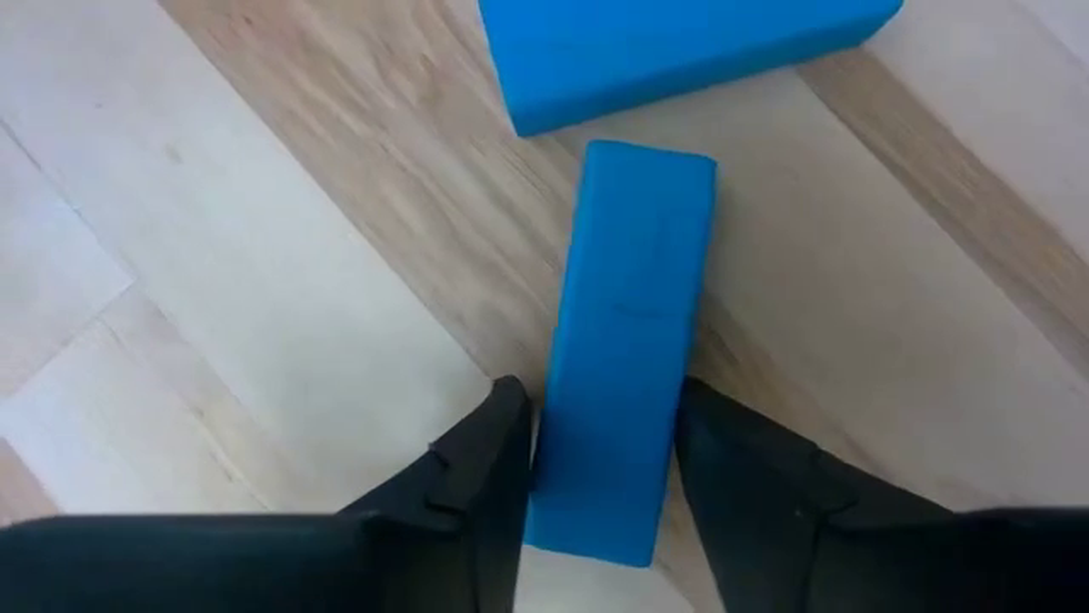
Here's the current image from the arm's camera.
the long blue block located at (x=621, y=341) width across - 24 mm
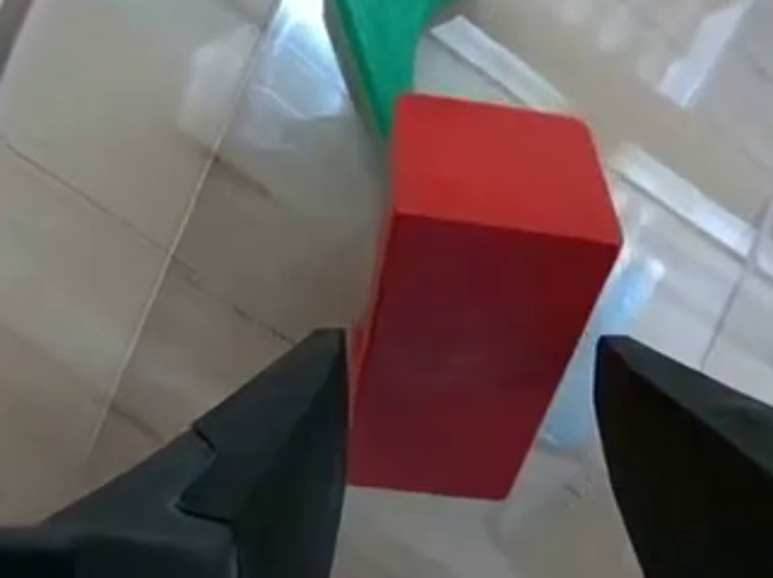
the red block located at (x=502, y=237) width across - 29 mm
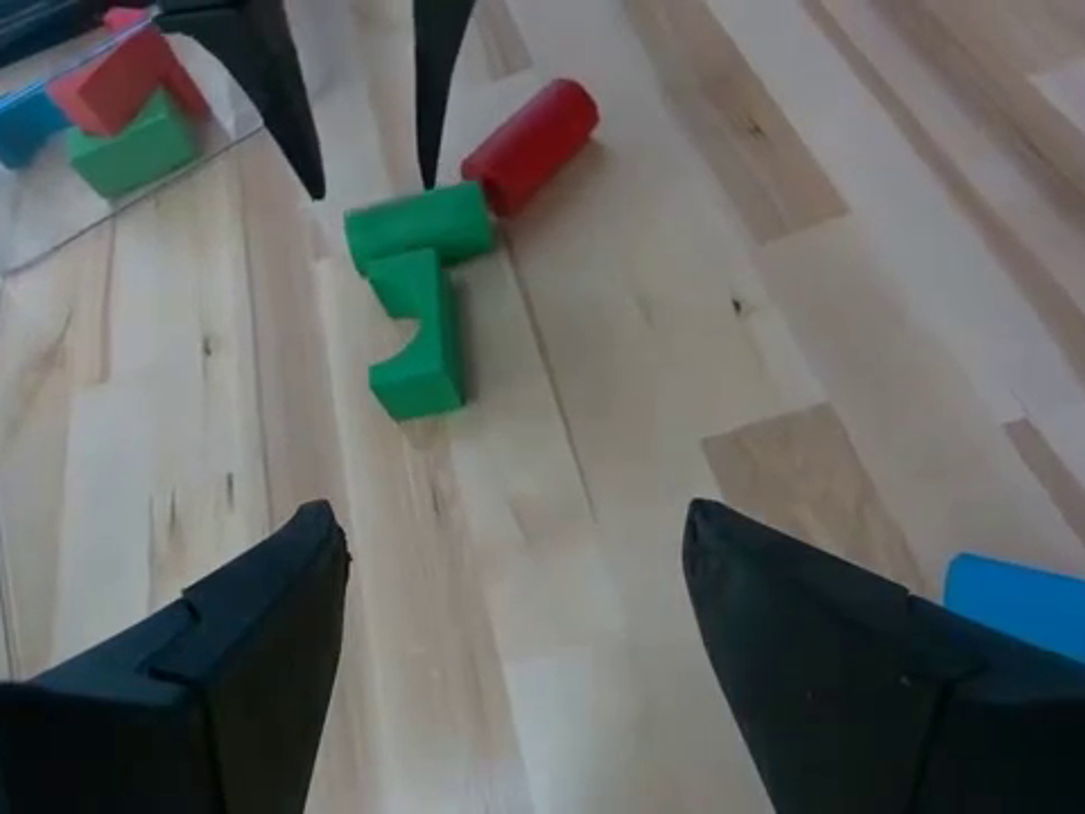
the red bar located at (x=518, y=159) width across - 32 mm
